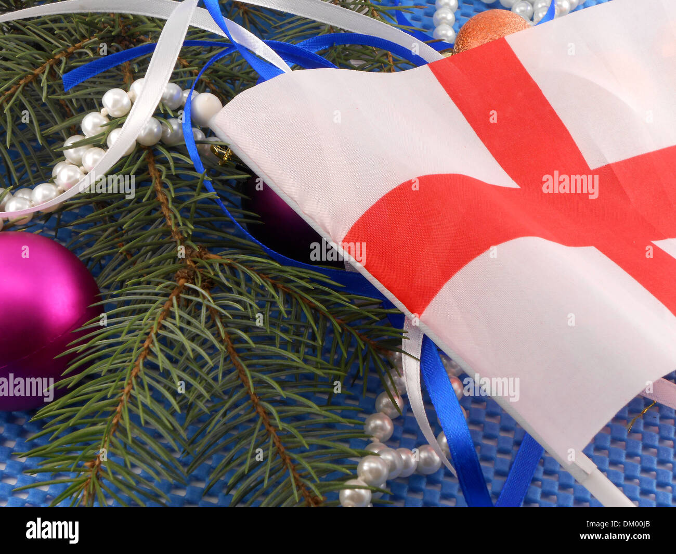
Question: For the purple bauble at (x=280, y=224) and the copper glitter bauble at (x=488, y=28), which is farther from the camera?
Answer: The farther one is the copper glitter bauble.

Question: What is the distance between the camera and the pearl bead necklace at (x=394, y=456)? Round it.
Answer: I'd say 0.28 m.

